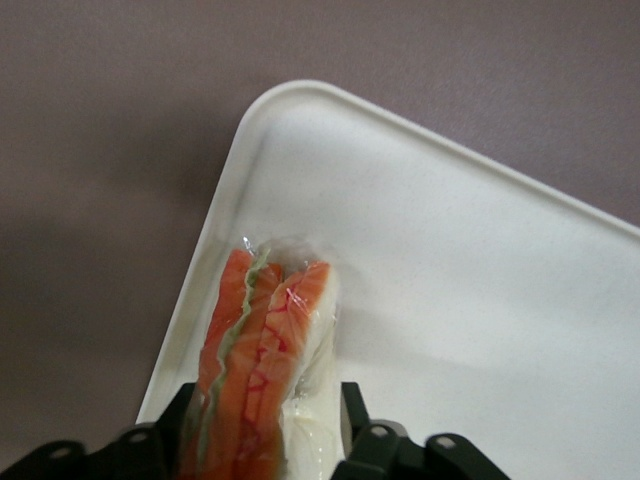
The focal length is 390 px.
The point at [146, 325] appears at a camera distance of 22.2 cm.
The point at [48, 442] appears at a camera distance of 24.9 cm.
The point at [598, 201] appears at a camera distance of 18.9 cm.
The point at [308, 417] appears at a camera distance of 16.4 cm.
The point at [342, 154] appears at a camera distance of 18.9 cm.
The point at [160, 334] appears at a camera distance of 22.3 cm.
